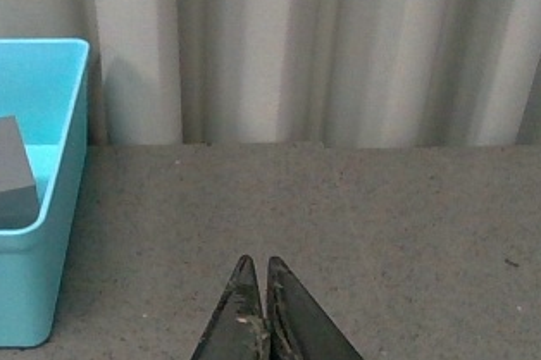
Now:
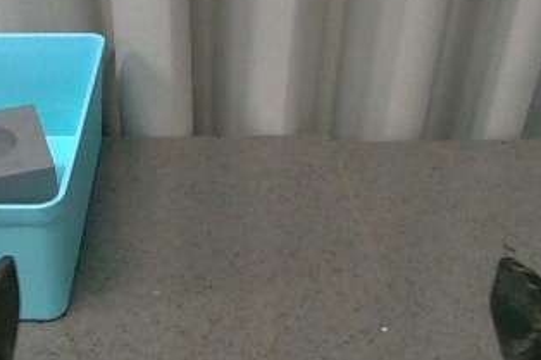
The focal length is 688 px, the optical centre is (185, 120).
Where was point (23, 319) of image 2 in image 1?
[3, 346]
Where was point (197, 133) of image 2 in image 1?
[186, 140]
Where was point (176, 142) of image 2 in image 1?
[165, 150]
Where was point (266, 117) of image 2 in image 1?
[258, 123]
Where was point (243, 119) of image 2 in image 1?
[235, 125]
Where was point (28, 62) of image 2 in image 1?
[9, 70]
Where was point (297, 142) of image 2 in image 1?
[290, 149]
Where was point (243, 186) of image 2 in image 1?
[235, 199]
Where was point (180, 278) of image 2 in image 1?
[169, 299]
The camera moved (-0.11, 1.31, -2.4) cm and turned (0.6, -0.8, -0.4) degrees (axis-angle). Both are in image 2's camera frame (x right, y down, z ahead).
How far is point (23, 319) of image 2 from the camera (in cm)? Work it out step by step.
Match in image 1: (3, 346)
Lens distortion: small
Without the rotation = (3, 346) rotated by (-0.6, 0.8, 0.4) degrees = (11, 352)
Disparity in y = 352 − 319 = 33 px
Pixels from centre = 352 − 120 = 232 px
Depth = (focal length × move down − pixels from centre × move ahead) ÷ disparity = (688 × 1.31 − 232 × (-2.4)) ÷ 33 = (901.28 − (-556.8)) ÷ 33 = 1458.08 ÷ 33 = 44.2 cm
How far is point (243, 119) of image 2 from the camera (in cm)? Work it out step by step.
Match in image 1: (235, 125)
Lens distortion: small
Without the rotation = (235, 125) rotated by (-0.6, 0.8, 0.4) degrees = (245, 133)
Disparity in y = 133 − 119 = 14 px
Pixels from centre = 133 − 120 = 13 px
Depth = (focal length × move down − pixels from centre × move ahead) ÷ disparity = (688 × 1.31 − 13 × (-2.4)) ÷ 14 = (901.28 − (-31.2)) ÷ 14 = 932.48 ÷ 14 = 66.6 cm
